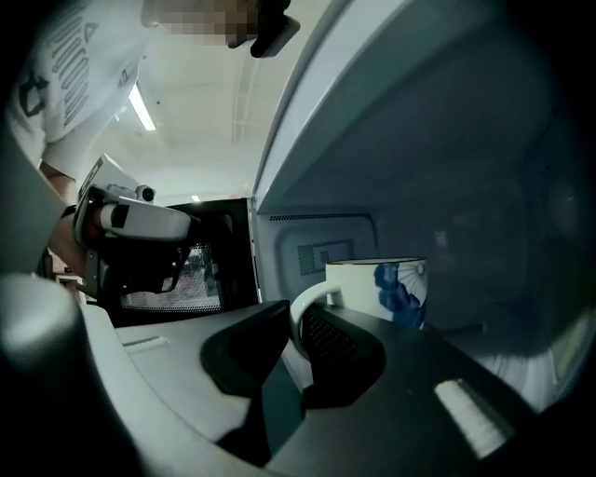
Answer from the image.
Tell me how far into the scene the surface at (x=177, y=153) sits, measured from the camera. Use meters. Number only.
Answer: 2.437
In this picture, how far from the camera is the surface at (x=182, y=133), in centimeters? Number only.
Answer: 220.3
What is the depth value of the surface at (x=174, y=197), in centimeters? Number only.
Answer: 254.2
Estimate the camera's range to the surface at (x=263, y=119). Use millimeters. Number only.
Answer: 2451
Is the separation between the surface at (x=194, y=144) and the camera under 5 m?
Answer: yep
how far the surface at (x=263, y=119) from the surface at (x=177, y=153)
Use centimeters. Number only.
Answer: 217.9
